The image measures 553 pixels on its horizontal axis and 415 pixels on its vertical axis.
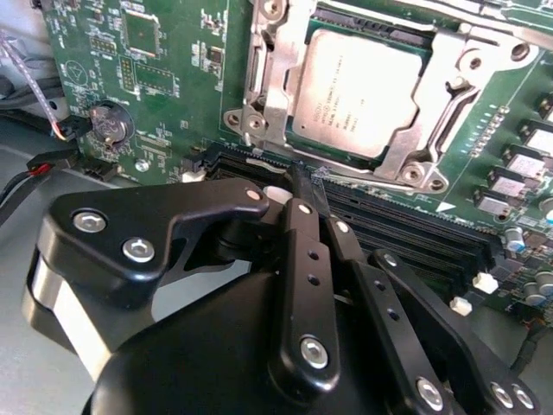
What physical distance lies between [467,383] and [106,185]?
0.200 meters

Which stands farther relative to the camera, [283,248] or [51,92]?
[51,92]

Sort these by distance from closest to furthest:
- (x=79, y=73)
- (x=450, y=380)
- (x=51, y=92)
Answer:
(x=450, y=380), (x=79, y=73), (x=51, y=92)

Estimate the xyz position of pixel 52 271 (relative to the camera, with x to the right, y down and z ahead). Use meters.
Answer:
(-0.047, 0.014, 0.072)

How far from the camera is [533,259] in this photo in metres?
0.155

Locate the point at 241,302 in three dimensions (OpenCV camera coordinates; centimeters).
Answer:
(-0.8, 2.2, 7.7)

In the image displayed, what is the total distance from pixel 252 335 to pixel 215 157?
108 millimetres

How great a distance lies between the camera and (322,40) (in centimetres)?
11.7

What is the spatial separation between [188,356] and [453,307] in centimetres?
14.6

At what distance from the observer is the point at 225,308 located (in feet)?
0.241

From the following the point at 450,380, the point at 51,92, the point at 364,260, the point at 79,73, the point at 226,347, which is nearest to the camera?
the point at 226,347

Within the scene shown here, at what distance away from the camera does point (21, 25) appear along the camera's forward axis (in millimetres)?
179

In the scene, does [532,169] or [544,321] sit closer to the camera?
[532,169]

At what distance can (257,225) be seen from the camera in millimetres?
109

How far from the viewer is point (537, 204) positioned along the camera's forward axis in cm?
13.9

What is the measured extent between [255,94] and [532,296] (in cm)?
15.9

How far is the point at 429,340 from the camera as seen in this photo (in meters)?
0.098

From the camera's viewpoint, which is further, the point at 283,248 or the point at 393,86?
the point at 393,86

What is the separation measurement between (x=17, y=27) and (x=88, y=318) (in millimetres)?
193

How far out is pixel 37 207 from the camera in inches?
7.24

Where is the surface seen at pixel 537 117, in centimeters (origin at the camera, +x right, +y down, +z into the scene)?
(9.2, -3.1, 11.8)

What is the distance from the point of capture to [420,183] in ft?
0.470
